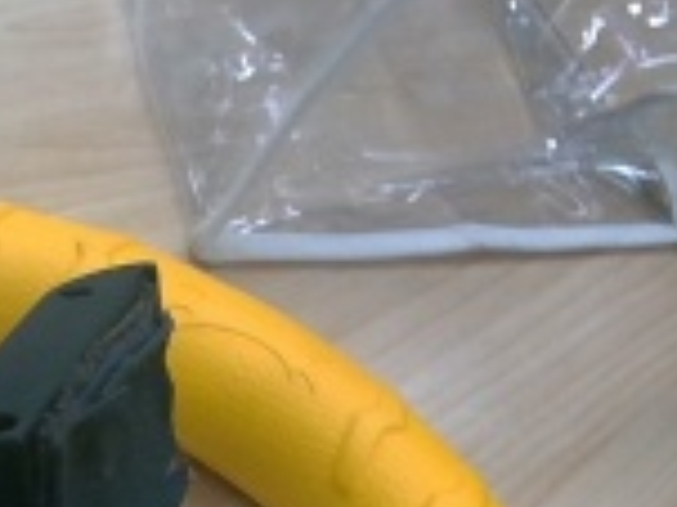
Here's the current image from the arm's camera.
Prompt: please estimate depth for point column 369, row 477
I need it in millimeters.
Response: Approx. 210 millimeters

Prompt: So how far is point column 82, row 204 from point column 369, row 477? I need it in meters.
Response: Approx. 0.133 meters

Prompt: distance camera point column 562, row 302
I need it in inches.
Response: Approx. 13.1 inches

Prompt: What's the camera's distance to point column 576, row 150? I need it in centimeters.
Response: Approx. 40.0 centimeters

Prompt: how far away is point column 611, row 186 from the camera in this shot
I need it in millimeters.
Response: Approx. 391 millimeters

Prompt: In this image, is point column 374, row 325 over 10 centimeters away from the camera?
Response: Yes

